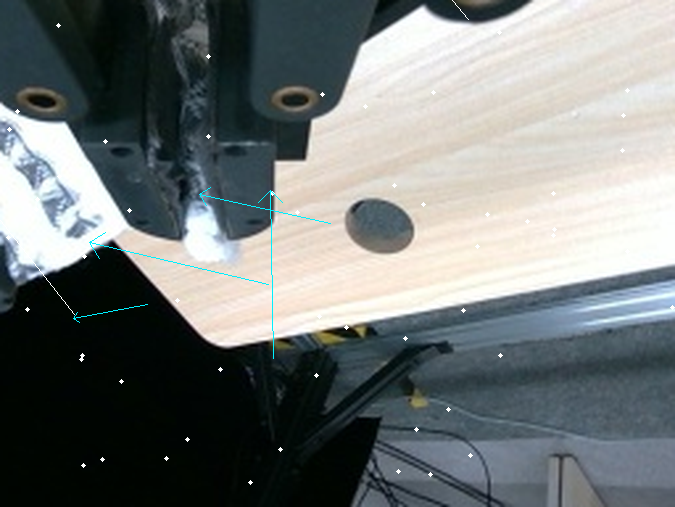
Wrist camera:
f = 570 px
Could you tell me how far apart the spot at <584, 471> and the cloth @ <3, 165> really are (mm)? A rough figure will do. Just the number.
1711
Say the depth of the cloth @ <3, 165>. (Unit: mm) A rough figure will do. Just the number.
153
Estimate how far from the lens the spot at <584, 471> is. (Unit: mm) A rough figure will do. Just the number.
1593
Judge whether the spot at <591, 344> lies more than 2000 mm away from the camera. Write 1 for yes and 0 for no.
0
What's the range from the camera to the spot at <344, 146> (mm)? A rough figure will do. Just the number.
377
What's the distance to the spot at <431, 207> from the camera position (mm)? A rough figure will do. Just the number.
390
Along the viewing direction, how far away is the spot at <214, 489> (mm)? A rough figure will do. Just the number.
1284
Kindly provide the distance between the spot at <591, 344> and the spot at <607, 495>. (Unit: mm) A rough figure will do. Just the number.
572
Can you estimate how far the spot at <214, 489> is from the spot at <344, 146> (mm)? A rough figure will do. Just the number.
1125
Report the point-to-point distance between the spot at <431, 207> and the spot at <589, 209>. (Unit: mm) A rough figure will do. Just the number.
91
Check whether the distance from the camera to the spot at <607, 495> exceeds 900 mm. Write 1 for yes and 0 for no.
1
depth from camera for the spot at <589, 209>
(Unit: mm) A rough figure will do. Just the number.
360
